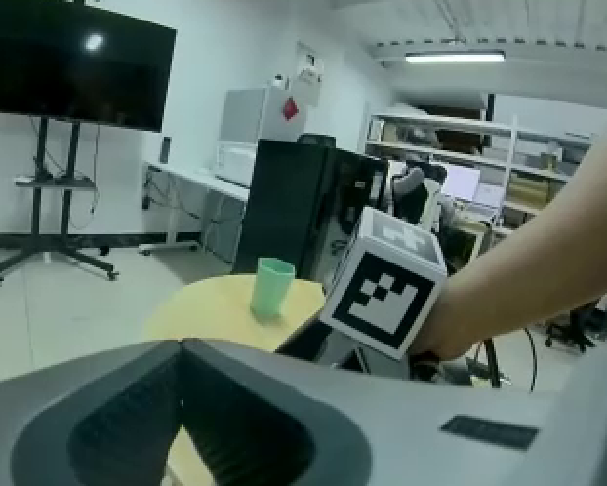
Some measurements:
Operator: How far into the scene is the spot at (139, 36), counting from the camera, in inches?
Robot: 77.1
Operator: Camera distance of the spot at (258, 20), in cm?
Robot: 372.4
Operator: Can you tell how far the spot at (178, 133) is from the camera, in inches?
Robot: 131.9
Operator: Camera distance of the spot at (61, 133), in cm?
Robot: 211.4
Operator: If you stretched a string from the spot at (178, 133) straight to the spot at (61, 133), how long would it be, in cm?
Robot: 152.6
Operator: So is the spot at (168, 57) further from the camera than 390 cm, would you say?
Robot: No.
